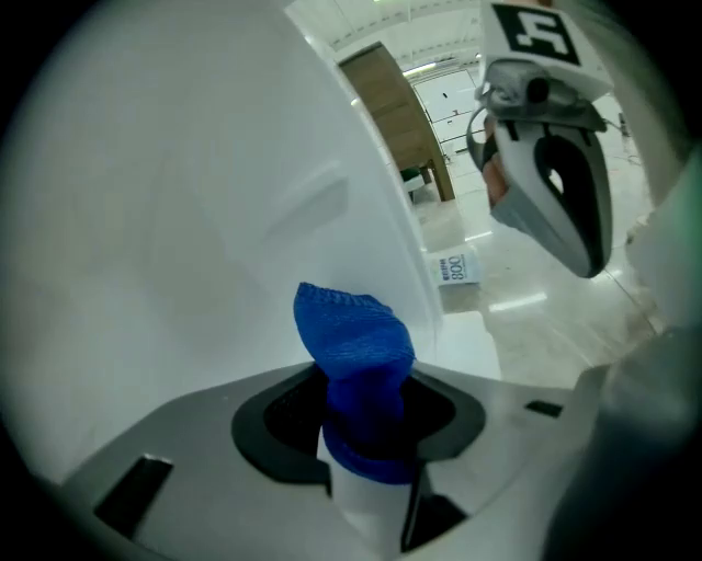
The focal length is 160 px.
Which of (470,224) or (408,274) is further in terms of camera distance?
(470,224)

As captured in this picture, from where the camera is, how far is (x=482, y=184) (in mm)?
596

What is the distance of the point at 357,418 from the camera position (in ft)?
0.21

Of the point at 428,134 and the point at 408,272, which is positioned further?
the point at 428,134

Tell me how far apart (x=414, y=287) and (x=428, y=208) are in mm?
671

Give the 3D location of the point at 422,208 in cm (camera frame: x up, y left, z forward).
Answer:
(31.5, -31.0, 66.8)

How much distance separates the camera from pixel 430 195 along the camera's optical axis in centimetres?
79.9

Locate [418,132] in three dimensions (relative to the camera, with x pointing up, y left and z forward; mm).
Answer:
(557, -247, 475)

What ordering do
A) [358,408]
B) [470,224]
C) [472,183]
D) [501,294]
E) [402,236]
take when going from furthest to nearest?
[472,183], [470,224], [501,294], [402,236], [358,408]

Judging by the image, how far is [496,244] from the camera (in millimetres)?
277

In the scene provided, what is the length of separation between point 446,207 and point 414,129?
1.072 ft

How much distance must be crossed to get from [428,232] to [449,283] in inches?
10.80

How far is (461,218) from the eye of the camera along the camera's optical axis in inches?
17.07

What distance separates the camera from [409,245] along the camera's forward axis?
100mm

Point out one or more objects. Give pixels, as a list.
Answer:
- cloth [354,356]
- white wall [197,220]

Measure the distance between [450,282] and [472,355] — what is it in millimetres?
140

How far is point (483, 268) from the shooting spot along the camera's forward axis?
252 millimetres

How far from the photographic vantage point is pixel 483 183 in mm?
603
